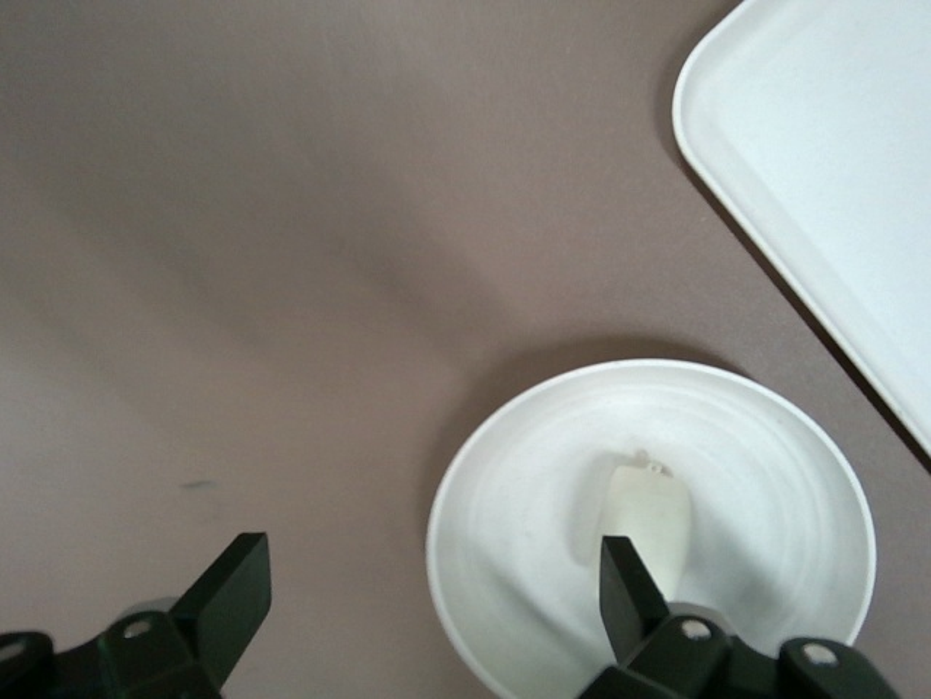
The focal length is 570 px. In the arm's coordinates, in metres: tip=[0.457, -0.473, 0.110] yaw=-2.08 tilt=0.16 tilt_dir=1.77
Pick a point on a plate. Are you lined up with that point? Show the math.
Plate: pixel (780, 559)
Where the gripper would land: (472, 454)
Error right in the image ≈ 0.143 m
Error up in the image ≈ -0.057 m
Image right, in the arm's axes = (cos(yaw), sin(yaw)) = (cos(-2.08), sin(-2.08)) = (-0.487, -0.873)
Image up, in the arm's axes = (-sin(yaw), cos(yaw)) = (0.873, -0.487)
Move = error right · image right + error up · image up = 0.143 · (-0.487, -0.873) + (-0.057) · (0.873, -0.487) = (-0.119, -0.097) m
Goal = tip + move = (0.457, -0.473) + (-0.119, -0.097) = (0.338, -0.570) m
Distance to move = √((-0.119)² + (-0.097)²) = 0.154 m
Lined up (within 0.02 m)? 0.154 ≥ 0.02, so no
